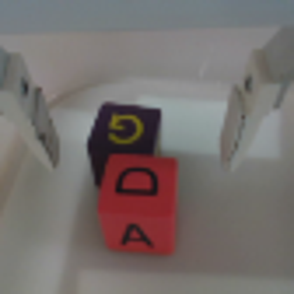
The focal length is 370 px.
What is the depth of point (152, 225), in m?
0.165
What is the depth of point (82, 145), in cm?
23.4
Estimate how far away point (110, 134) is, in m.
0.188
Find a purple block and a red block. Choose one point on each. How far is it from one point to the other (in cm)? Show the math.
Purple block: at (117, 127), depth ≈ 19.1 cm
Red block: at (138, 204), depth ≈ 16.3 cm
Difference in the image plane ≈ 3.8 cm
Depth difference = 19.1 − 16.3 = 2.8 cm
Total distance = √(difference in the image plane² + depth difference²) = √(3.8² + 2.8²) = 4.7 cm
